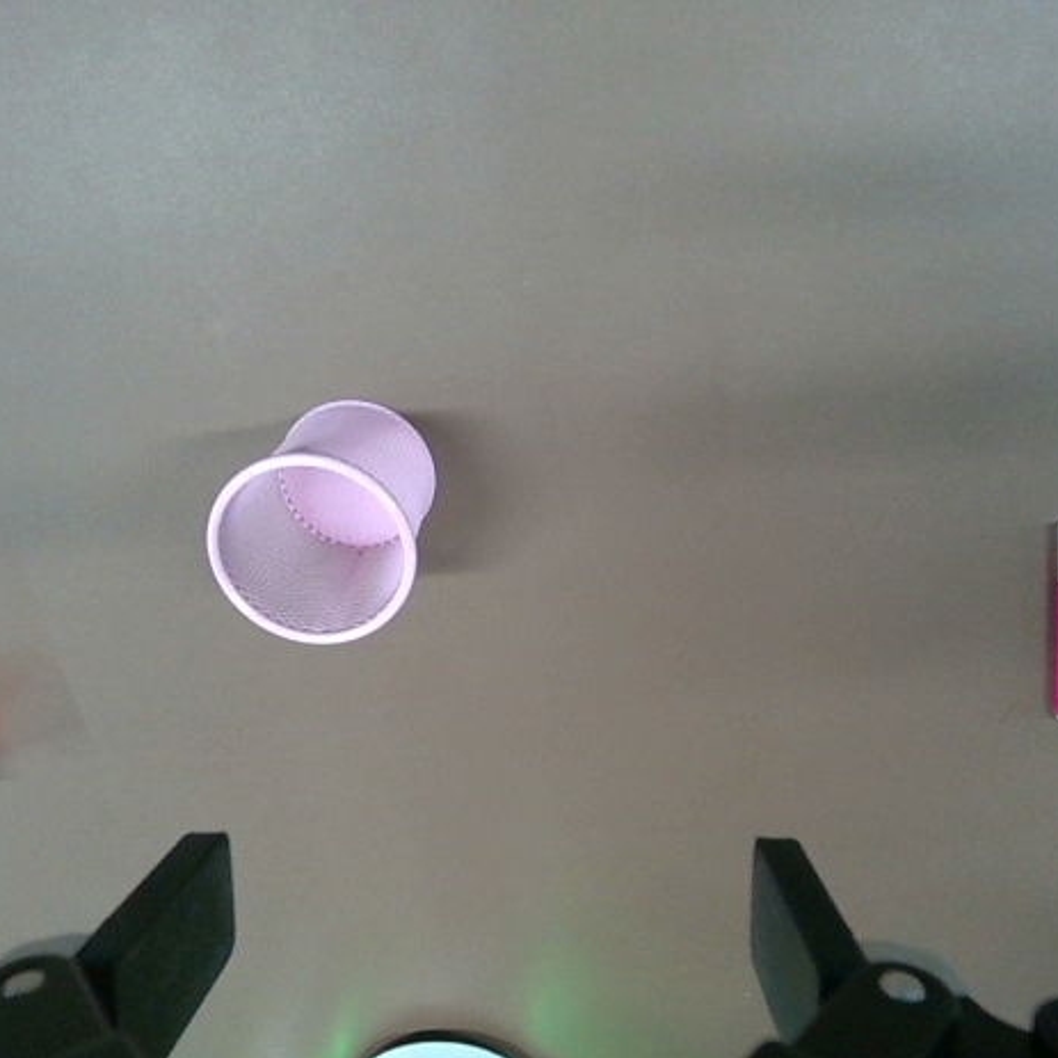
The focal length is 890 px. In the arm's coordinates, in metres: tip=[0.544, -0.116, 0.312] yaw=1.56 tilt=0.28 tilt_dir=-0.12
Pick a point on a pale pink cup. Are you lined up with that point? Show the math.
Pale pink cup: at (373, 460)
Where the gripper would land: (544, 454)
Error right in the image ≈ -0.073 m
Error up in the image ≈ 0.017 m
Image right, in the arm's axes = (cos(yaw), sin(yaw)) = (cos(1.56), sin(1.56)) = (0.011, 1.000)
Image up, in the arm's axes = (-sin(yaw), cos(yaw)) = (-1.000, 0.011)
Move = error right · image right + error up · image up = -0.073 · (0.011, 1.000) + 0.017 · (-1.000, 0.011) = (-0.018, -0.073) m
Goal = tip + move = (0.544, -0.116) + (-0.018, -0.073) = (0.526, -0.189) m
Length of the move = √((-0.018)² + (-0.073)²) = 0.075 m
Lined up (within 0.02 m)? 0.075 ≥ 0.02, so no
